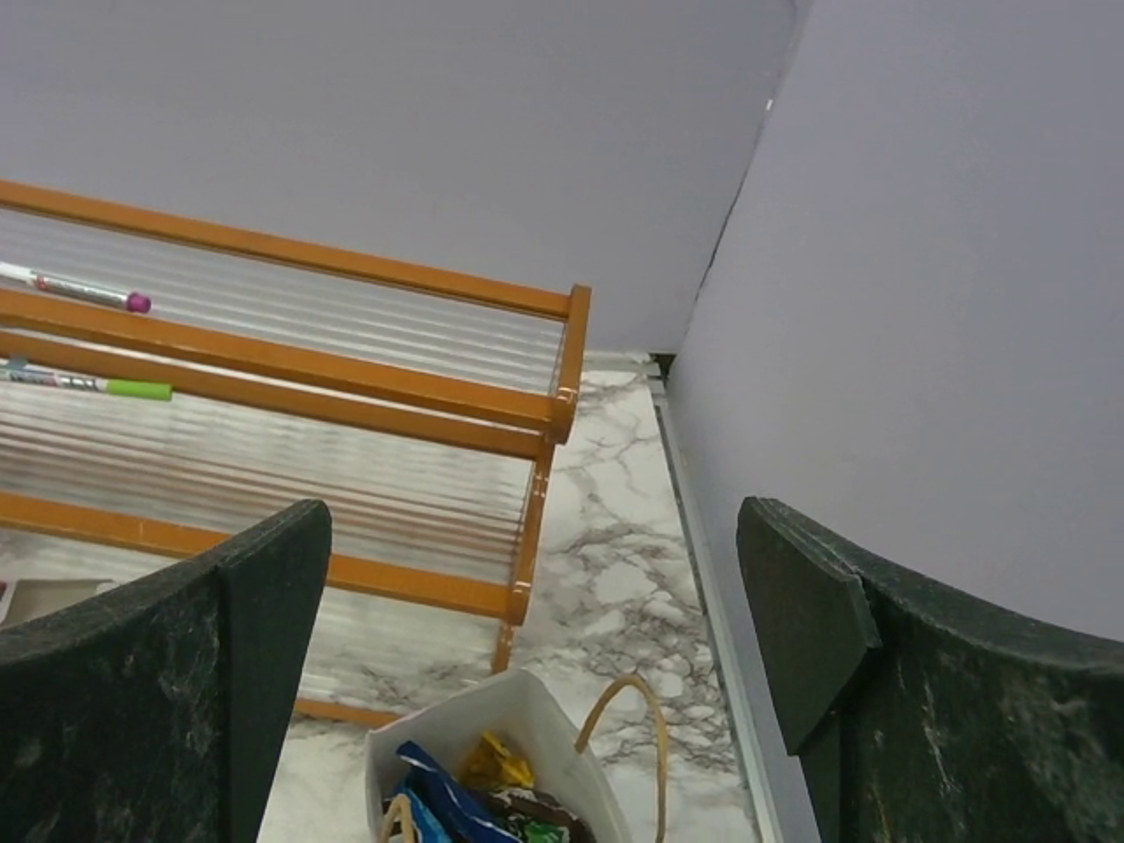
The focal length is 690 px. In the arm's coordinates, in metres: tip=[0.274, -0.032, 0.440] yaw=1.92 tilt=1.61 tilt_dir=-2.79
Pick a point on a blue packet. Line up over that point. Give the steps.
Blue packet: pixel (450, 803)
Going straight down, the gripper lands at: (464, 804)
Offset right in the image ~ -0.007 m
Offset up in the image ~ 0.001 m
Image right, in the arm's axes = (cos(yaw), sin(yaw)) = (cos(1.92), sin(1.92)) = (-0.342, 0.940)
Image up, in the arm's axes = (-sin(yaw), cos(yaw)) = (-0.940, -0.342)
Move = offset right * image right + offset up * image up = -0.007 * (-0.342, 0.940) + 0.001 * (-0.940, -0.342) = (0.001, -0.007) m
Goal = tip + move = (0.274, -0.032) + (0.001, -0.007) = (0.275, -0.039) m
Distance to move = sqrt(0.001**2 + (-0.007)**2) = 0.007 m
Lined up to begin with (within 0.02 m)? 0.007 < 0.02, so yes
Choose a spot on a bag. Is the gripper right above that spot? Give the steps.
Bag: pixel (513, 706)
Going straight down, the gripper lands at: (464, 804)
Offset right in the image ~ 0.023 m
Offset up in the image ~ 0.051 m
Image right, in the arm's axes = (cos(yaw), sin(yaw)) = (cos(1.92), sin(1.92)) = (-0.342, 0.940)
Image up, in the arm's axes = (-sin(yaw), cos(yaw)) = (-0.940, -0.342)
Move = offset right * image right + offset up * image up = 0.023 * (-0.342, 0.940) + 0.051 * (-0.940, -0.342) = (-0.056, 0.004) m
Goal = tip + move = (0.274, -0.032) + (-0.056, 0.004) = (0.218, -0.028) m
Distance to move = sqrt((-0.056)**2 + 0.004**2) = 0.056 m
Lined up (within 0.02 m)? 0.056 >= 0.02, so no
